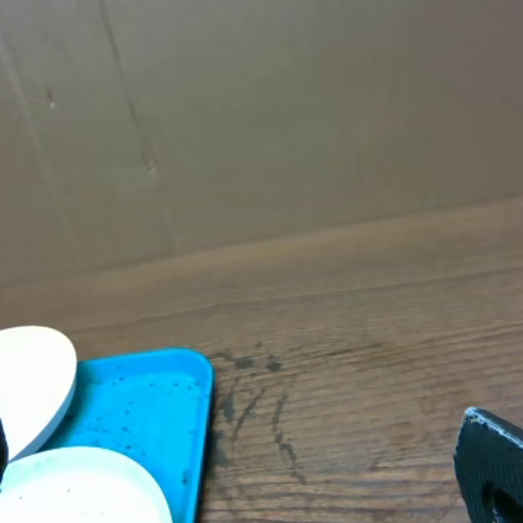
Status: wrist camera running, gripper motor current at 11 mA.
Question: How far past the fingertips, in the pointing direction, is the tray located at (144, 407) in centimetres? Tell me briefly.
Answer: Estimated 22.3cm.

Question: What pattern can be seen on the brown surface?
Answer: Wood grain

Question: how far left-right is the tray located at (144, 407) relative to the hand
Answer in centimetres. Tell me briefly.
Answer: Roughly 6.9cm left for the tray located at (144, 407).

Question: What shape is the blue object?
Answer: It looks rectangular with rounded corners.

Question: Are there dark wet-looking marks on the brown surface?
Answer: Yes, there are some dark marks on it.

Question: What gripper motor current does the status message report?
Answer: 11 mA

